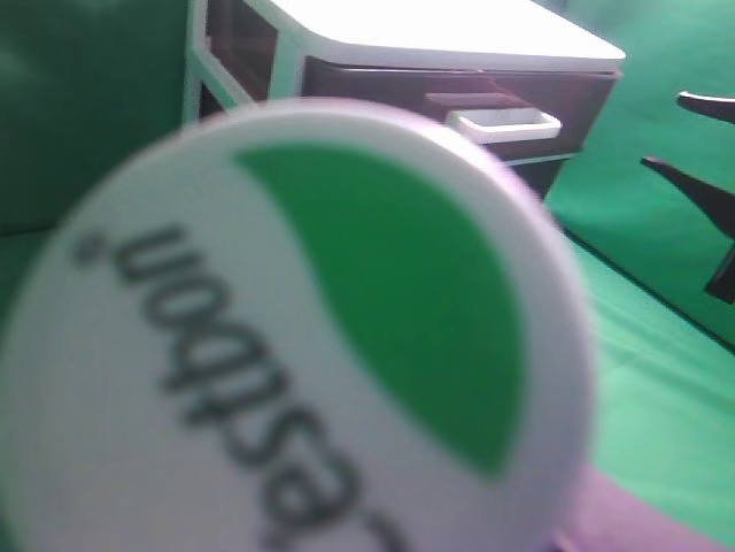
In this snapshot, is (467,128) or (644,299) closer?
(467,128)

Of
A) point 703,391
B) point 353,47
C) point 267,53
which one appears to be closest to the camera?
point 353,47

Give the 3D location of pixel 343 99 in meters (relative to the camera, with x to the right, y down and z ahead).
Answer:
(-0.016, -0.106, 0.380)

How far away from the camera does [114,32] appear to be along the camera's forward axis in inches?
19.73

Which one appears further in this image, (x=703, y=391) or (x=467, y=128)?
(x=703, y=391)

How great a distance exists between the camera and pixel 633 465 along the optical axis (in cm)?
52.5

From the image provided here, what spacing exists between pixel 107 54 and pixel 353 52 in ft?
0.894

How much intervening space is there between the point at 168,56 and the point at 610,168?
0.565m

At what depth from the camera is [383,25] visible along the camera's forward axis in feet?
1.326

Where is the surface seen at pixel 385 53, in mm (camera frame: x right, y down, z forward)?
(12, -134, 374)

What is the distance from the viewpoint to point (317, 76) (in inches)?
14.33

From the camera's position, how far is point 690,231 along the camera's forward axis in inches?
27.43

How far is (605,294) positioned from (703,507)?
0.288 m

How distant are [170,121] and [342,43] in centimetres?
29.0

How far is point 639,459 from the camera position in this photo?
1.749 ft

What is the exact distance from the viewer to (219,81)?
1.577 feet

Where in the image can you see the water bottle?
(300, 332)

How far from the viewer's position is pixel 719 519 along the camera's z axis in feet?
1.641

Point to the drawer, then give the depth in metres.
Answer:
(391, 84), 0.393 metres
